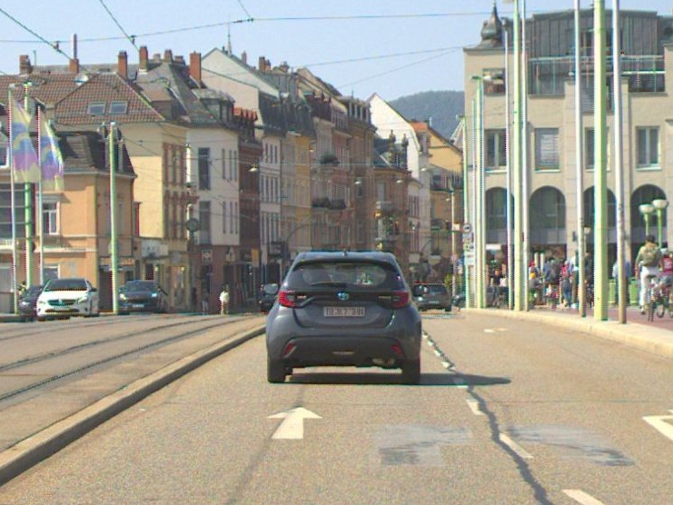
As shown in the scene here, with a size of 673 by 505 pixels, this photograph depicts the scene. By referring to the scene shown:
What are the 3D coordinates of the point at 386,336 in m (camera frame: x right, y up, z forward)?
(0.54, -0.90, 33.70)

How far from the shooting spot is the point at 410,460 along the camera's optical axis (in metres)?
21.9

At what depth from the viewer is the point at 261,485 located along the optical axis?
19545 millimetres

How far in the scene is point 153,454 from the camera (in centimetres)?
2229

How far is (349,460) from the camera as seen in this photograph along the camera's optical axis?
21969 millimetres

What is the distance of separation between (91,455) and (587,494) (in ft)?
14.6

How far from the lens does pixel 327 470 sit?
21033mm

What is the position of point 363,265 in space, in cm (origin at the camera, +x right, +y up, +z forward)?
(30, -15, 3415)

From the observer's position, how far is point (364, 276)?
1342 inches

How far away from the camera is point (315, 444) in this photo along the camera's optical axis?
23648 millimetres

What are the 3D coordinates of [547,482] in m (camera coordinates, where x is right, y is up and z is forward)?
(1.36, -1.47, 20.08)

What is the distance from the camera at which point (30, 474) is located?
1963 cm

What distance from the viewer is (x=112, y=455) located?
2218 cm
